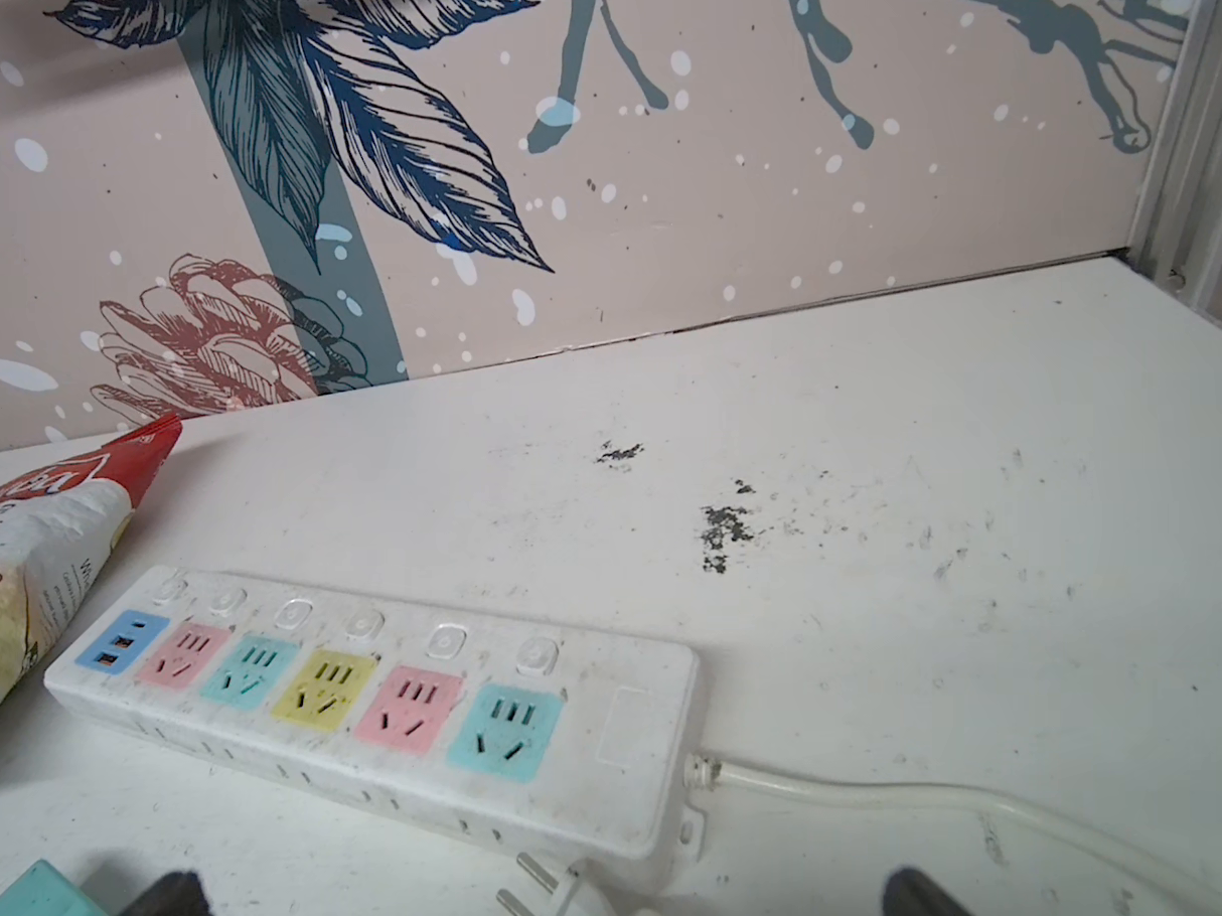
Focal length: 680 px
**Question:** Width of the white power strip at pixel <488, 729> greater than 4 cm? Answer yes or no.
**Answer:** yes

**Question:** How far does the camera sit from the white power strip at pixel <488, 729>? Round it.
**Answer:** 25 cm

